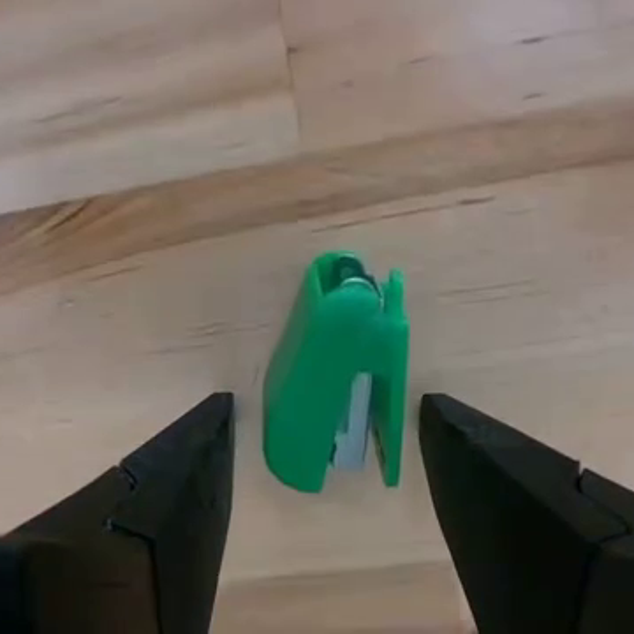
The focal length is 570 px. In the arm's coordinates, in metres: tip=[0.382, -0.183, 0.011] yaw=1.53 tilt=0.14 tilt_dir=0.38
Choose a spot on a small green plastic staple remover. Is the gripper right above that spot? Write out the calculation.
Small green plastic staple remover: pixel (333, 390)
Spot straight below the gripper: (326, 421)
Gap right in the picture: about -0.002 m
Gap up in the picture: about 0.017 m
Picture right, in the arm's axes = (cos(yaw), sin(yaw)) = (cos(1.53), sin(1.53)) = (0.041, 0.999)
Picture up, in the arm's axes = (-sin(yaw), cos(yaw)) = (-0.999, 0.041)
Move = gap right * picture right + gap up * picture up = -0.002 * (0.041, 0.999) + 0.017 * (-0.999, 0.041) = (-0.017, -0.001) m
Goal = tip + move = (0.382, -0.183) + (-0.017, -0.001) = (0.365, -0.184) m
Distance to move = sqrt((-0.017)^2 + (-0.001)^2) = 0.017 m
Lined up (within 0.02 m)? 0.017 < 0.02, so yes
